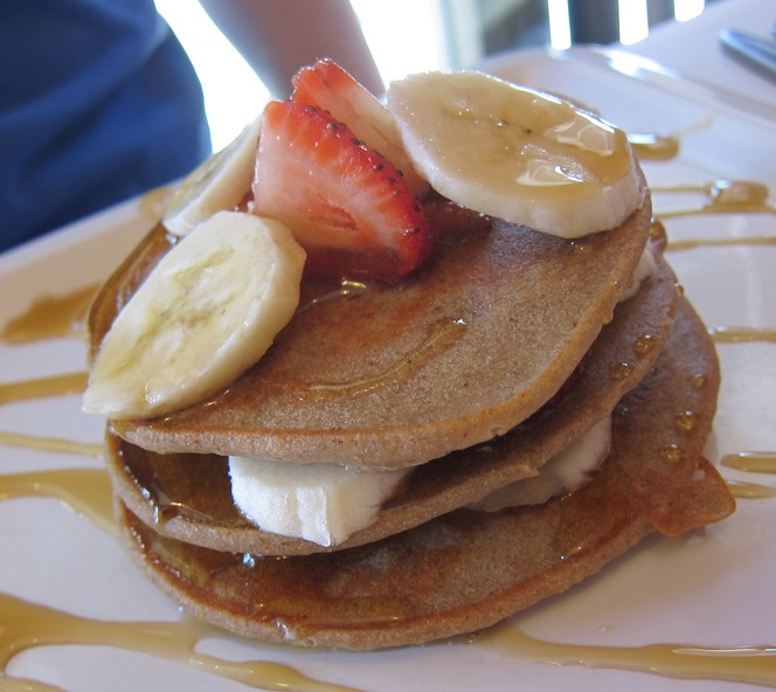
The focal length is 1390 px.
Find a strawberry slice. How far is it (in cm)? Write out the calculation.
Position in the image: (338, 196)
Opposite edges: (263, 119), (410, 271)
Apparent size = √((410 − 263)² + (271 − 119)²) = 211 px
Actual size ≈ 3.5 cm
Distance from the camera = focal length × actual size ÷ apparent size = 1390 × 3.5 ÷ 211 = 23.1 cm
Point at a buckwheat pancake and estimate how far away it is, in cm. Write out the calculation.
Position in the image: (476, 542)
Opposite edges: (214, 622), (700, 454)
Apparent size = √((700 − 214)² + (622 − 454)²) = 514 px
Actual size ≈ 8.5 cm
Distance from the camera = focal length × actual size ÷ apparent size = 1390 × 8.5 ÷ 514 = 23.0 cm
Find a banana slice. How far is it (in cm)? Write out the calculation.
Position in the image: (517, 153)
Opposite edges: (388, 99), (638, 202)
Apparent size = √((638 − 388)² + (202 − 99)²) = 270 px
Actual size ≈ 4.4 cm
Distance from the camera = focal length × actual size ÷ apparent size = 1390 × 4.4 ÷ 270 = 22.7 cm
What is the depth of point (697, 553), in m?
0.226
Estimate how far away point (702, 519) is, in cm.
22.4
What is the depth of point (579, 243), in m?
0.222
